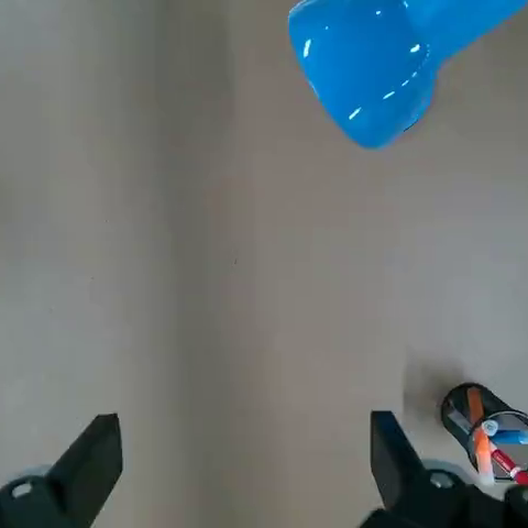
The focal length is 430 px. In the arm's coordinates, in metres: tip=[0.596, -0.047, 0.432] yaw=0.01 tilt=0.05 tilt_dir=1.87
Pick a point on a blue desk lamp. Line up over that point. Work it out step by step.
Blue desk lamp: pixel (387, 61)
Going straight down, the gripper lands at: (272, 283)
Error right in the image ≈ 0.076 m
Error up in the image ≈ 0.168 m
Image right, in the arm's axes = (cos(yaw), sin(yaw)) = (cos(0.01), sin(0.01)) = (1.000, 0.010)
Image up, in the arm's axes = (-sin(yaw), cos(yaw)) = (-0.010, 1.000)
Move = error right × image right + error up × image up = 0.076 × (1.000, 0.010) + 0.168 × (-0.010, 1.000) = (0.074, 0.169) m
Target = tip + move = (0.596, -0.047) + (0.074, 0.169) = (0.670, 0.122) m
Length of the move = √(0.074² + 0.169²) = 0.184 m
Lined up already (within 0.02 m)? 0.184 ≥ 0.02, so no
